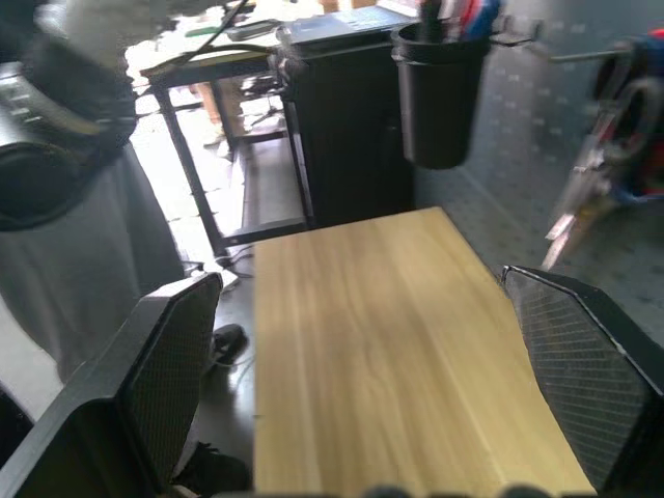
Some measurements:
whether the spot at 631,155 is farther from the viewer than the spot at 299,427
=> no
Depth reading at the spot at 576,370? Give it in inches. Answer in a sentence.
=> The depth is 3.0 in.
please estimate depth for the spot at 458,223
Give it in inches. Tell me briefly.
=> Maybe 23.4 in.
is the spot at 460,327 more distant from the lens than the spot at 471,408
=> yes
